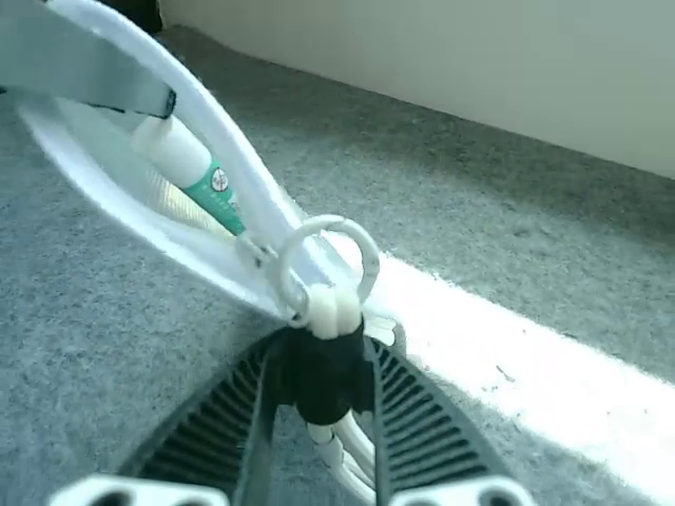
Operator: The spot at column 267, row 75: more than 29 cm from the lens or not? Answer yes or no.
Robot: yes
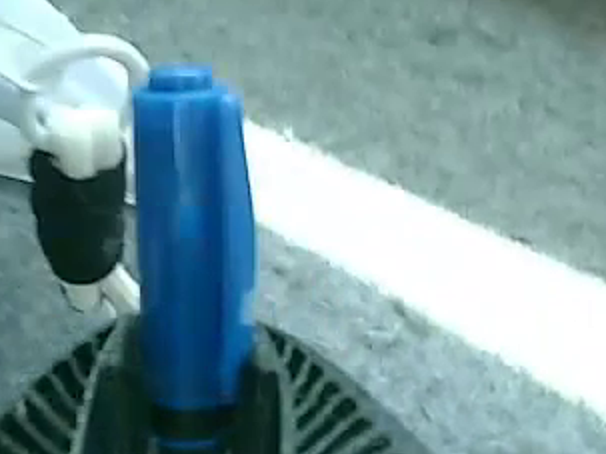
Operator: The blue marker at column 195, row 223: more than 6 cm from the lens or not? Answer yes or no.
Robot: yes
